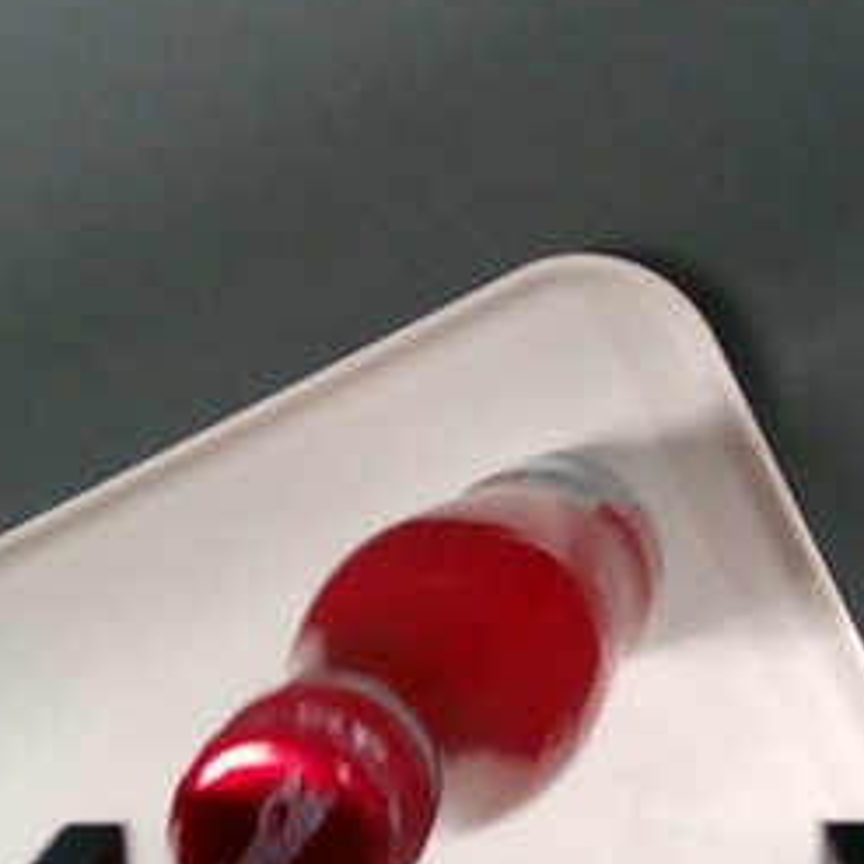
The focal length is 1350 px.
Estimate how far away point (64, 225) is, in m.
0.352
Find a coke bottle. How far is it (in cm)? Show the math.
Location: (463, 641)
Opposite edges: (315, 595), (520, 800)
Span in the image = √((520 - 315)² + (800 - 595)²) = 290 px
Physical span ≈ 4.5 cm
Distance from the camera = focal length × physical span / span in the image = 1350 × 4.5 / 290 = 20.9 cm
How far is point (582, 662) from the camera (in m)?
0.223
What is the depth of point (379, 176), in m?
0.339
